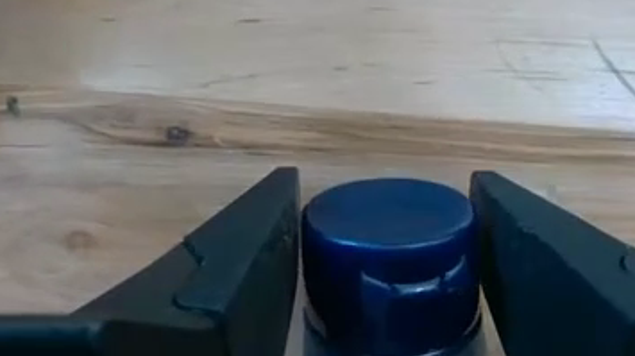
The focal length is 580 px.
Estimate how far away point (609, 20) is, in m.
0.115
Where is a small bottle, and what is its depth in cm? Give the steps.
Position in the image: (392, 333)
Edges: (308, 296), (478, 296)
Span in the image = 478 − 308 = 170 px
Real span ≈ 2.6 cm
Distance = focal length × real span / span in the image = 580 × 2.6 / 170 = 8.9 cm
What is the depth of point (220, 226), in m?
0.078
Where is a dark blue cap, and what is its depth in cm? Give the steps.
Position in the image: (389, 240)
Edges: (303, 268), (476, 268)
Span in the image = 476 − 303 = 173 px
Real span ≈ 2.6 cm
Distance = focal length × real span / span in the image = 580 × 2.6 / 173 = 8.7 cm
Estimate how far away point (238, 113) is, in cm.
11.7
